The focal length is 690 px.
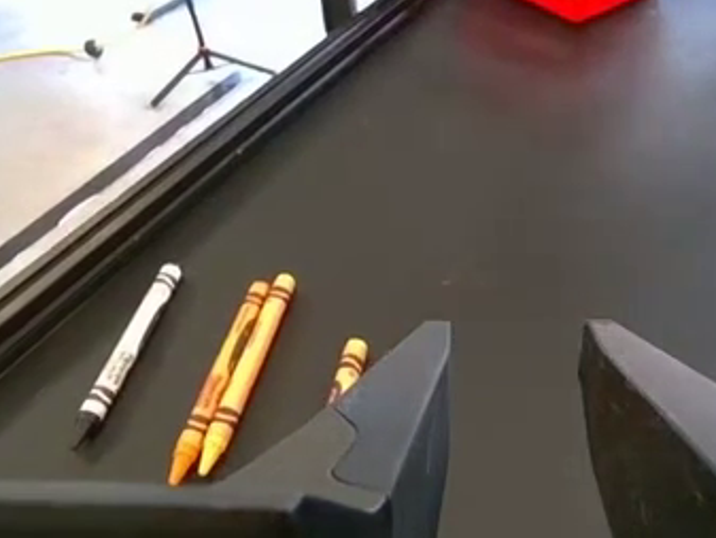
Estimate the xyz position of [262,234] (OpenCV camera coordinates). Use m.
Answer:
(-0.045, -0.017, 0.337)

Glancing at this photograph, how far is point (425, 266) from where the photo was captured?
1.005 ft

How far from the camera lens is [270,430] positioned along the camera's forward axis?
0.255 m

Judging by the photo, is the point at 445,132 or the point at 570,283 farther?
the point at 445,132

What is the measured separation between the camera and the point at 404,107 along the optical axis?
40.6cm

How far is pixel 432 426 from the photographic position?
0.272 feet

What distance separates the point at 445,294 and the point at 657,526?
22.2cm

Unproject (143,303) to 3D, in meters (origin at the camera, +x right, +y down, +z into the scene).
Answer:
(-0.090, 0.014, 0.302)

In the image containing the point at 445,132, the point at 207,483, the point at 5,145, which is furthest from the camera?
the point at 5,145

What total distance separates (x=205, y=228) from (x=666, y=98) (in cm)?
26.6

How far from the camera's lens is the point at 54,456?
0.261 m

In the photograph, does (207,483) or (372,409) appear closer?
(372,409)

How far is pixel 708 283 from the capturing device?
0.275m

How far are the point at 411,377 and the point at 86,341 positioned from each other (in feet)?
0.815

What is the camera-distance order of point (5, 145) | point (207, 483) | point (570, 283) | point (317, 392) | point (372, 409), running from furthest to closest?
point (5, 145)
point (570, 283)
point (317, 392)
point (207, 483)
point (372, 409)

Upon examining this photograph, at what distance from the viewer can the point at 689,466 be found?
2.47 inches

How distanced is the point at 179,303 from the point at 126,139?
191.4 cm

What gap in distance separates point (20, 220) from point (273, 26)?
1164 millimetres

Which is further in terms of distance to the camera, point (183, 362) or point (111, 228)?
point (111, 228)

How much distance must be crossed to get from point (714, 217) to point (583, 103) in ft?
0.381

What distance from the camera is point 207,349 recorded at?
0.950 ft

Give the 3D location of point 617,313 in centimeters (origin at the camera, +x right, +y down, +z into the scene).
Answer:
(10.6, 1.8, 27.1)

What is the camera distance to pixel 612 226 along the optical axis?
1.014ft
